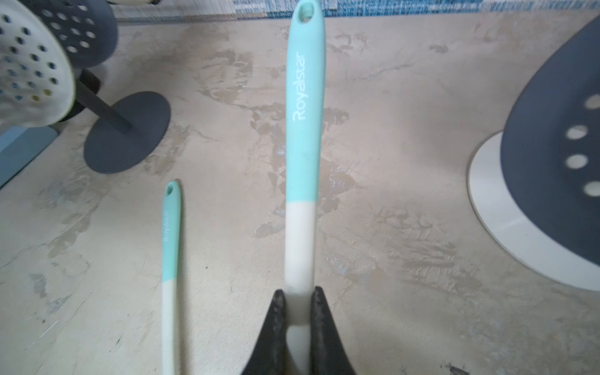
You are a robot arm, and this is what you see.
the surface at x=228, y=228 observed depth (inches):
9
distance from the surface at x=77, y=212 to the surface at x=88, y=336 (inches):
6
the surface at x=363, y=250 camera range (inches):
8
viewer distance to the surface at x=365, y=24 (inches):
13
distance the surface at x=363, y=250 to the surface at x=228, y=228 (inches):
6
viewer distance to the surface at x=88, y=336 (inches):
8
depth at the surface at x=456, y=362 (inches):
6
real distance the surface at x=456, y=362 to the surface at x=229, y=306 (inches):
7
